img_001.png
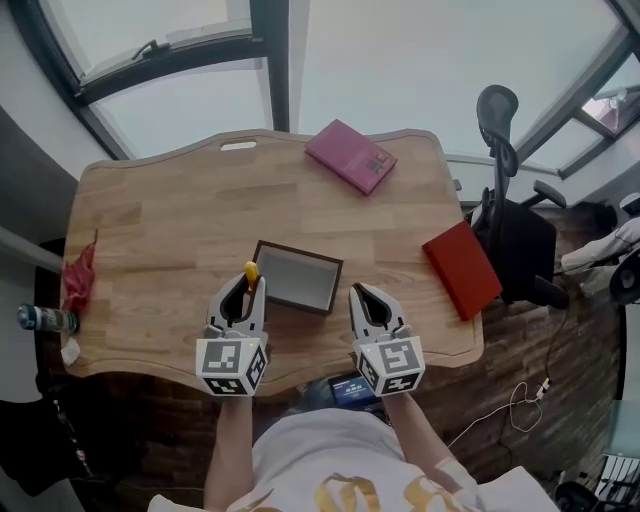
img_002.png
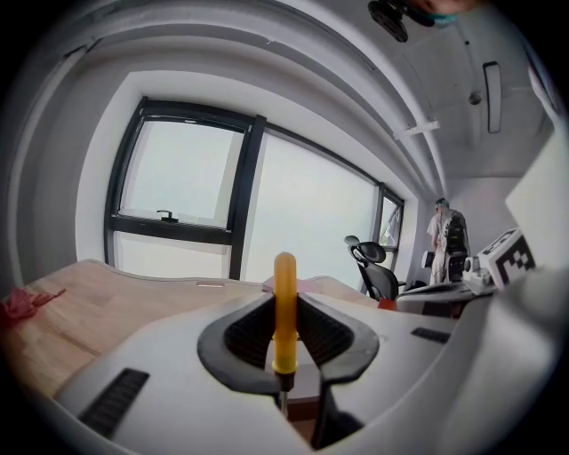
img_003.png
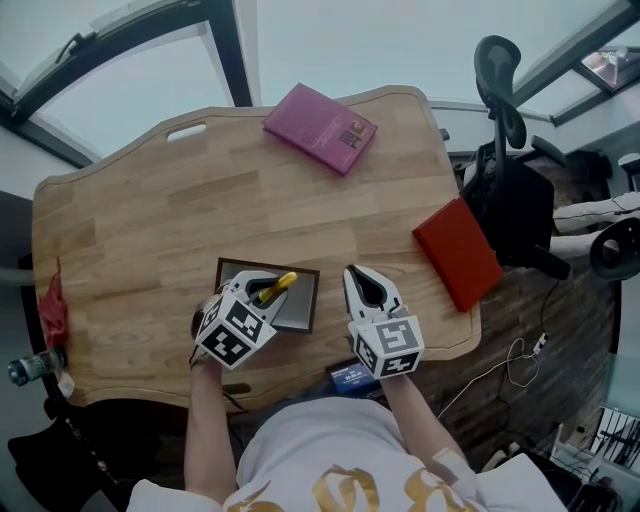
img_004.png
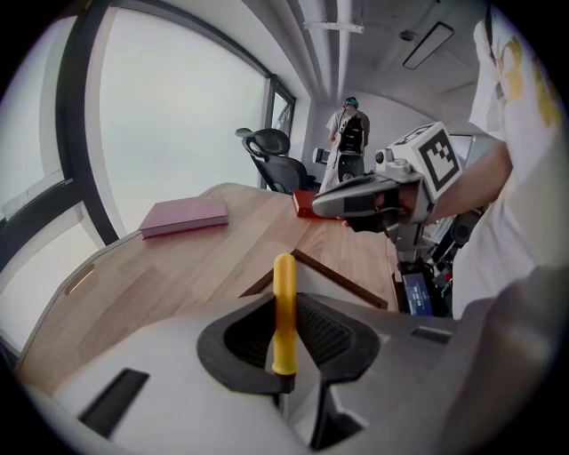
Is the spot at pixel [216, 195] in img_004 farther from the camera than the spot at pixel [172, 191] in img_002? Nope
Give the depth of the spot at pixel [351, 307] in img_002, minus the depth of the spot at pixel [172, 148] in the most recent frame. -52.8 centimetres
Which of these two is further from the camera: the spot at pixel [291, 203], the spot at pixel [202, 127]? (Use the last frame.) The spot at pixel [202, 127]
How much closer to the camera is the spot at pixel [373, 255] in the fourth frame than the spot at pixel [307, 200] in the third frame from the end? 84.4 centimetres
